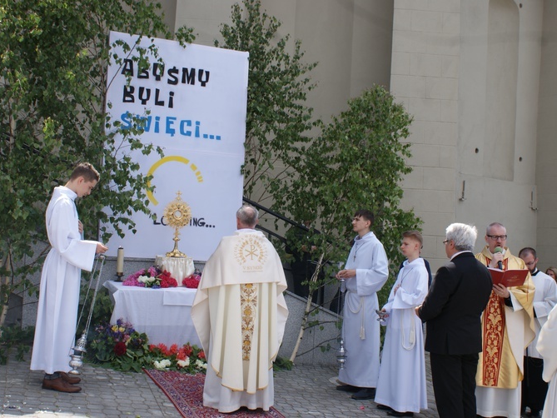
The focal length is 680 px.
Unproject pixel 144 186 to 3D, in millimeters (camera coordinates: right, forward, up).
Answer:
(-1449, 7385, 239)

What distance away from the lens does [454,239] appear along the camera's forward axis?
5.43 m

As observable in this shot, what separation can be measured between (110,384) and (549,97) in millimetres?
10041

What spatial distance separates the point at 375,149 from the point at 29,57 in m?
4.01

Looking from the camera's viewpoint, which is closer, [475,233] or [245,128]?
[475,233]

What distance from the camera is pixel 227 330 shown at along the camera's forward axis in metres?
5.87

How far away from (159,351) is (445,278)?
339 cm

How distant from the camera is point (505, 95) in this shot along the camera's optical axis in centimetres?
1277

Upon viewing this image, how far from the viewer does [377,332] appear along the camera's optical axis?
731cm

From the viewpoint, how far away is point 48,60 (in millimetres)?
7349

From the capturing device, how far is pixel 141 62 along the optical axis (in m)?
7.59

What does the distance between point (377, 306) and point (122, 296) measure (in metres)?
2.73

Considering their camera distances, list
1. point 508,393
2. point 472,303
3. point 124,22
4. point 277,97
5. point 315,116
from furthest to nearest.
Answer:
point 315,116
point 277,97
point 124,22
point 508,393
point 472,303

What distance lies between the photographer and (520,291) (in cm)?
622

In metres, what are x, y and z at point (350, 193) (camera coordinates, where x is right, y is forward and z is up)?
(0.86, 8.07, 0.18)

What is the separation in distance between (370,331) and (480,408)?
1437 millimetres

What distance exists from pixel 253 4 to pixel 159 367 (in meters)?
6.58

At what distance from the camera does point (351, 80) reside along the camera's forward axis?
1200 cm

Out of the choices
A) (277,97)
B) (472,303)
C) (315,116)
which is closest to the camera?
(472,303)

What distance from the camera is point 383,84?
38.5ft

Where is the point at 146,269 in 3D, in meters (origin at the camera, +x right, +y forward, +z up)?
(-1.55, 8.00, -0.71)

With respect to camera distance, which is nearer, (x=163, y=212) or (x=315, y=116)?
(x=163, y=212)

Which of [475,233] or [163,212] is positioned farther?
[163,212]
